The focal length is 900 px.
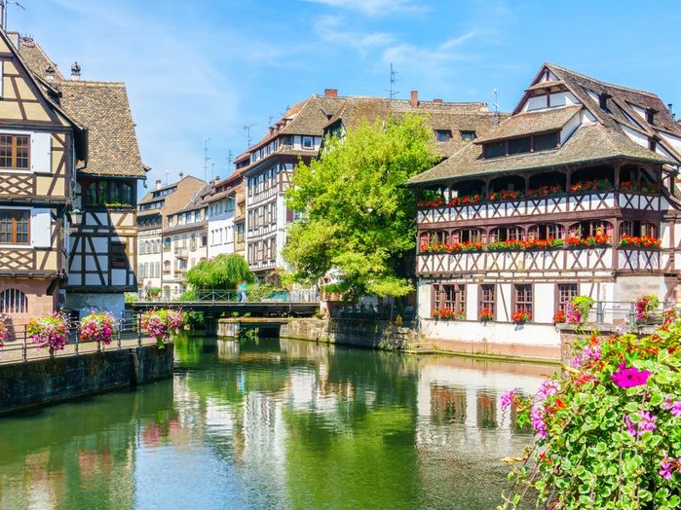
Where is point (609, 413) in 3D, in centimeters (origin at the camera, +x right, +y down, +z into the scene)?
(211, 124, 704)

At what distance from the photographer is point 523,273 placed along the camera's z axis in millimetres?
41278

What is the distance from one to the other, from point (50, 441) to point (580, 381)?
16500mm

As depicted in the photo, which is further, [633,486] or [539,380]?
[539,380]

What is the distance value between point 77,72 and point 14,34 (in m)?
7.22

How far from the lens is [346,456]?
1969cm

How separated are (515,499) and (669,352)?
1.86 m

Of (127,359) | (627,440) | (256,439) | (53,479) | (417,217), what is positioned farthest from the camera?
(417,217)

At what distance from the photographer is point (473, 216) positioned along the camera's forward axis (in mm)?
43740

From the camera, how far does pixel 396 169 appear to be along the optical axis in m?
48.8

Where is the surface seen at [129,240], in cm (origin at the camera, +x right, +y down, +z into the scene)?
(-967, -65, 4097)

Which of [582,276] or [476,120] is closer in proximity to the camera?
[582,276]

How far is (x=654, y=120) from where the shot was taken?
4602 centimetres

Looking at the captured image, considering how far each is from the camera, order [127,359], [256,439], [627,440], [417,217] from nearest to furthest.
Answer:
[627,440] → [256,439] → [127,359] → [417,217]

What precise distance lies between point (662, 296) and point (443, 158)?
1775cm

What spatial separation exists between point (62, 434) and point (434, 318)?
87.8 ft

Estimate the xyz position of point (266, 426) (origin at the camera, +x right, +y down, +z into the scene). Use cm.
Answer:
(-196, 454, 2367)

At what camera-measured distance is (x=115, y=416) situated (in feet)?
82.2

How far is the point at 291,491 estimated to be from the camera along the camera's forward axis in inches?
656

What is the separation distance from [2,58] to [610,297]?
84.2 ft

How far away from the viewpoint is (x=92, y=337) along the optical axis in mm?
28693

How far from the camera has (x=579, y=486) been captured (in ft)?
24.0

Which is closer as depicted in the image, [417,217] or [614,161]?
[614,161]
